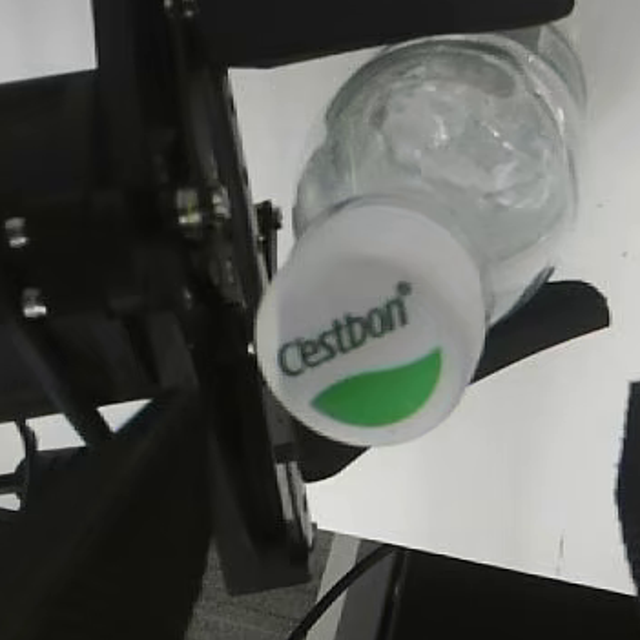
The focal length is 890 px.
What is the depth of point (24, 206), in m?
0.155
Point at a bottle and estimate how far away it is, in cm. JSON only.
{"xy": [458, 152], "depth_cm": 17.0}
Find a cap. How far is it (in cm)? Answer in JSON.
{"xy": [371, 347], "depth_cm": 12.1}
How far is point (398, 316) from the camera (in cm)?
12.0
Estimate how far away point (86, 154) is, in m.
0.159
